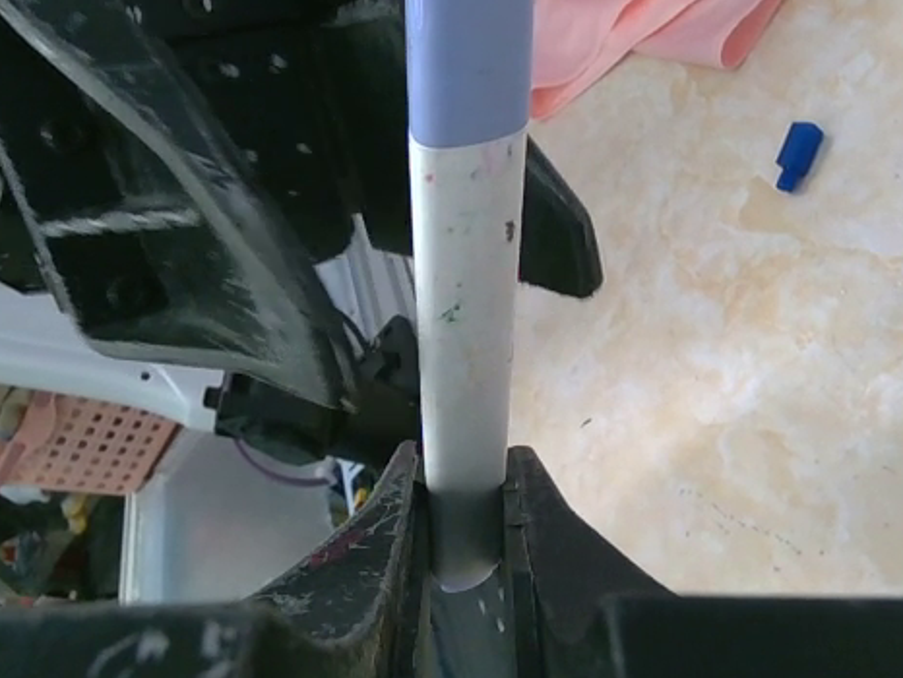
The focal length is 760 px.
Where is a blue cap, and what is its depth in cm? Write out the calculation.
Position in the image: (805, 136)
Opposite edges: (783, 188), (811, 122)
Apparent size = sqrt((811 - 783)^2 + (188 - 122)^2) = 72 px
Real size: about 3.4 cm
Depth = focal length * real size / apparent size = 760 * 3.4 / 72 = 35.9 cm
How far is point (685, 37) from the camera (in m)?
0.465
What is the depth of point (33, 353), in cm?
41.7
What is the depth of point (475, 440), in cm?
10.8
